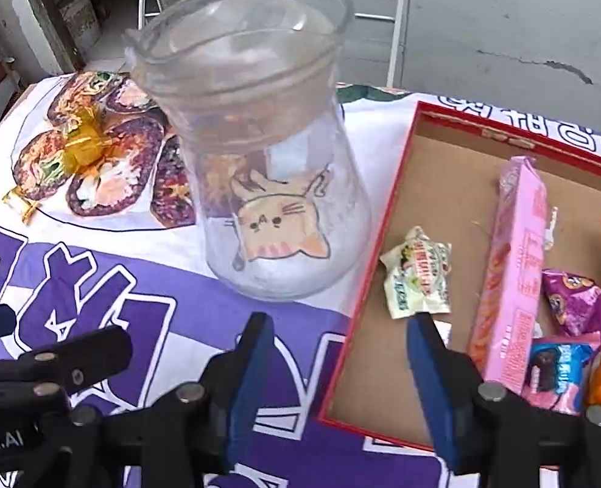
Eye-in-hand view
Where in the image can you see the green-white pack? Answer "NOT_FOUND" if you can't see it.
(416, 279)
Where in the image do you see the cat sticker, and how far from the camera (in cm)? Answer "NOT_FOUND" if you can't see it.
(276, 224), 20.6 cm
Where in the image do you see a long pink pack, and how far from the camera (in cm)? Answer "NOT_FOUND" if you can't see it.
(513, 270), 23.0 cm
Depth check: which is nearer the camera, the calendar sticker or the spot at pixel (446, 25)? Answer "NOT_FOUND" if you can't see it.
NOT_FOUND
